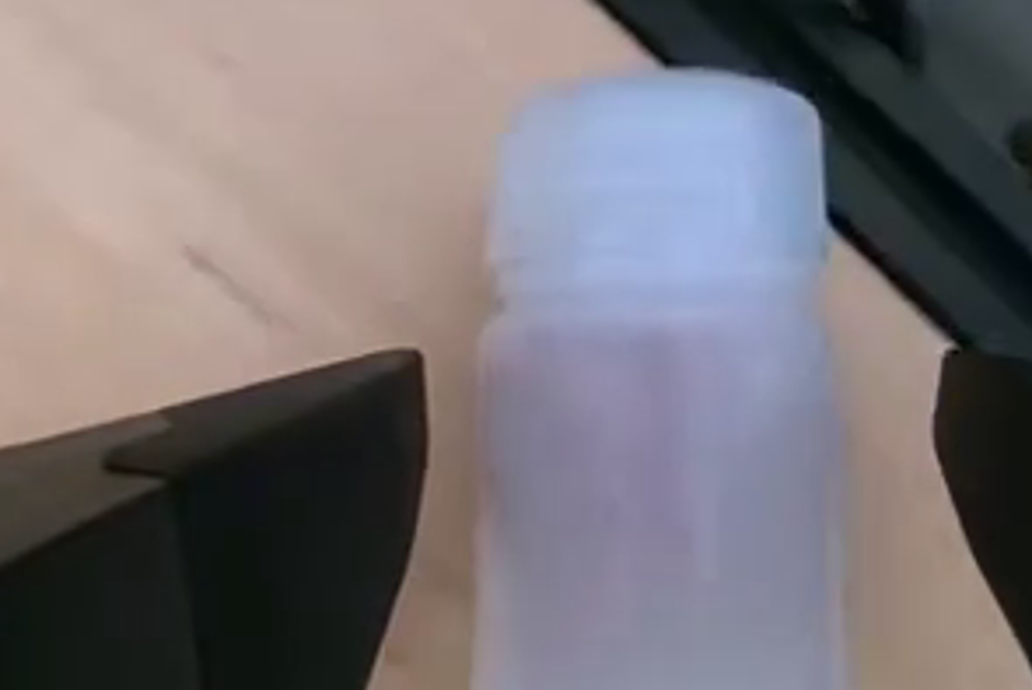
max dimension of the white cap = 3 centimeters
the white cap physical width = 2 centimeters
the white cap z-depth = 9 centimeters
